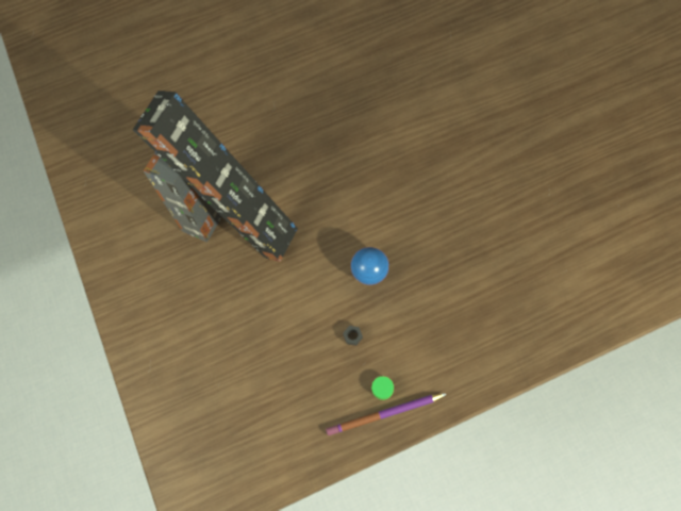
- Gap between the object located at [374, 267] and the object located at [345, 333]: 4.9 cm
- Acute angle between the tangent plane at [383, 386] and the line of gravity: 90°
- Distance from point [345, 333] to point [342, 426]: 10.1 cm
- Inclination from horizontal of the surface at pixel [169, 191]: 90°
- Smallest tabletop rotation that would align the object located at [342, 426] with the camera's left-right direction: 17°
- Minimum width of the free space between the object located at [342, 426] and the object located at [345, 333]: 7.7 cm
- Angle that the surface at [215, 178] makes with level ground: 65°
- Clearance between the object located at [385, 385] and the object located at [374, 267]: 10.4 cm
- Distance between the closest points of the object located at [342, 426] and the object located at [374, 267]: 13.5 cm
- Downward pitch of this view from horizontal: 69°
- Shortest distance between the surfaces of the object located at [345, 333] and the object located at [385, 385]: 4.4 cm
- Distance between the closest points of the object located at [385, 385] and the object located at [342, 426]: 1.1 cm
